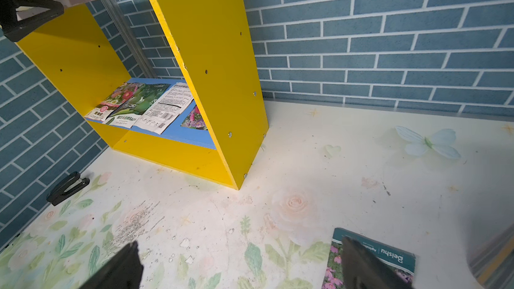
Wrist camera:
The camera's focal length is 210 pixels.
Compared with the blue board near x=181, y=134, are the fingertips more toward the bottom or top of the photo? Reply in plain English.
The fingertips are closer to the bottom edge than the blue board near x=181, y=134.

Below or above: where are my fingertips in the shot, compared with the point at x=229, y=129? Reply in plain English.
In the shot, the fingertips are below the point at x=229, y=129.

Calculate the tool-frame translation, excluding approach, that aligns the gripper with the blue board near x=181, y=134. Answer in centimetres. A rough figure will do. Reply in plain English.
The alignment correction needed for the blue board near x=181, y=134 in the end effector's frame is 12 centimetres left and 12 centimetres down.

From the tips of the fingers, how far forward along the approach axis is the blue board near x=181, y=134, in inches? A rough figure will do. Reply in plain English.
Along the gripper's pointing direction, the blue board near x=181, y=134 lies ahead of the fingertips by 13 inches.

